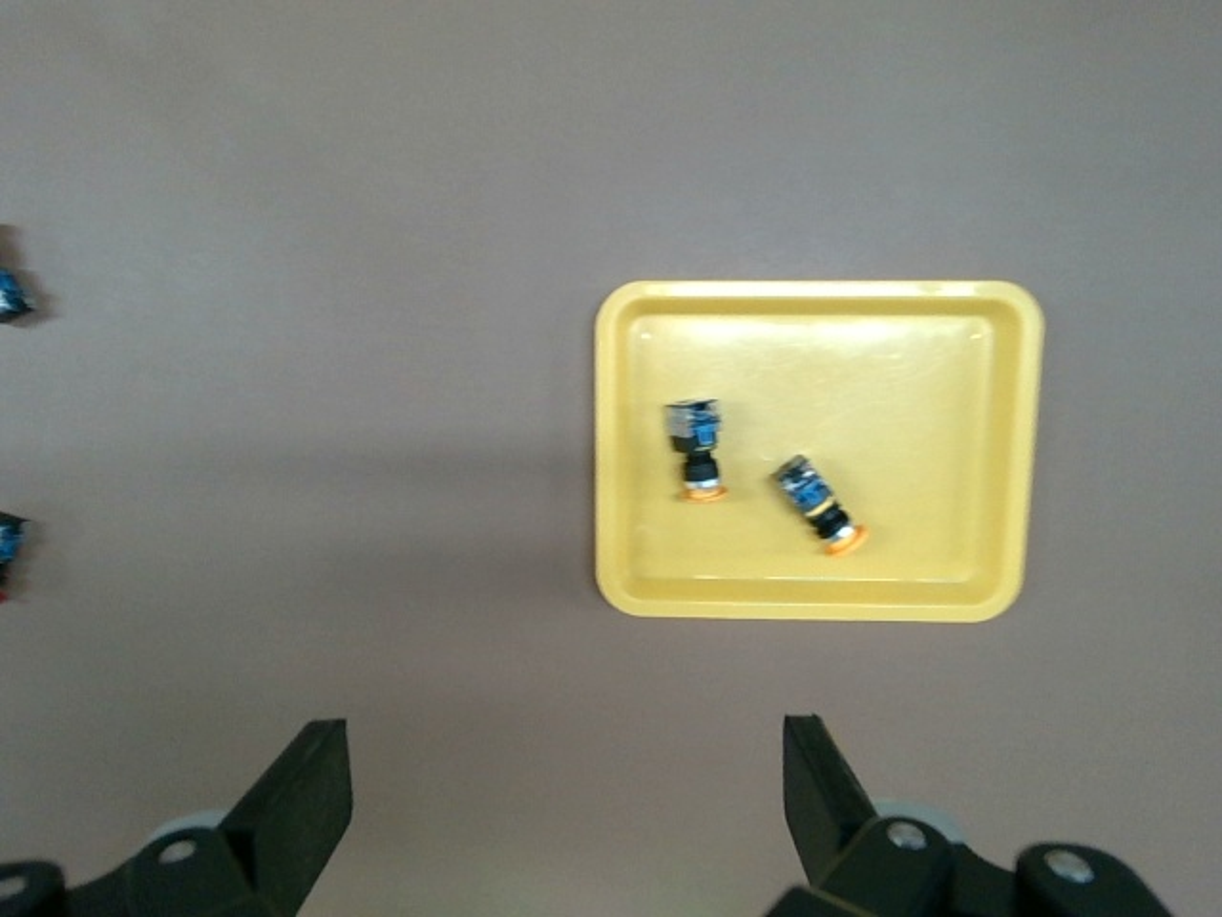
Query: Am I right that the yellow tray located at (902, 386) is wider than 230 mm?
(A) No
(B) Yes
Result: B
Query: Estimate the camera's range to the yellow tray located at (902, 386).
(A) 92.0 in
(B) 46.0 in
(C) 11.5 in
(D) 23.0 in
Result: D
